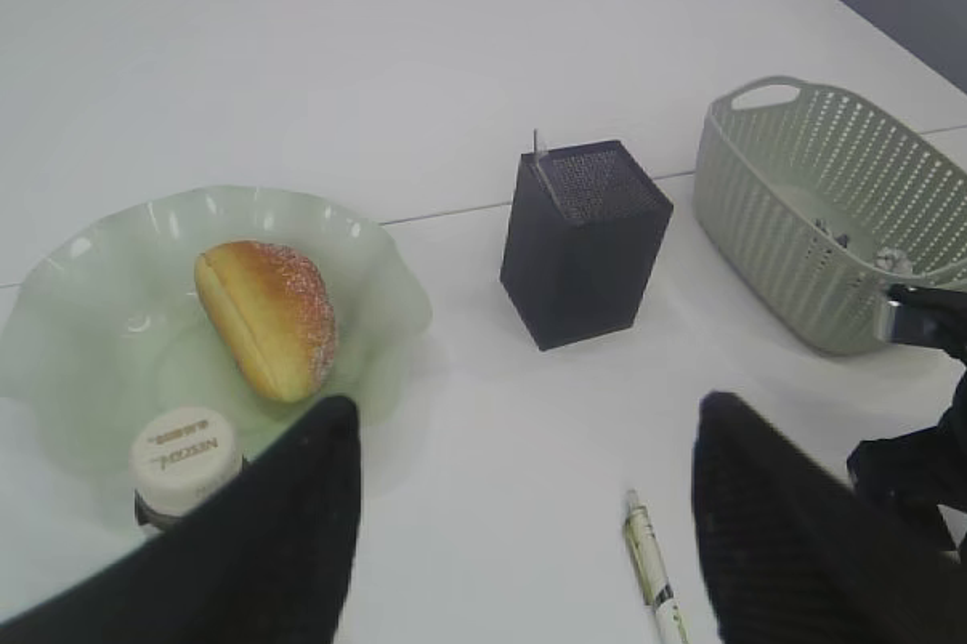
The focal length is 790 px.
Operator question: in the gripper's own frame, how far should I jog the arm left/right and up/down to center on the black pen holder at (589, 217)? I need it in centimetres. right: 3.8, then down: 7.5
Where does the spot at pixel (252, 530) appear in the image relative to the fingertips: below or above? below
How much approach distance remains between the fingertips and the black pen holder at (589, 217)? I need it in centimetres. 32.1
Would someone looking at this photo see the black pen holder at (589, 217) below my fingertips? no
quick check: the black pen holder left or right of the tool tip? right
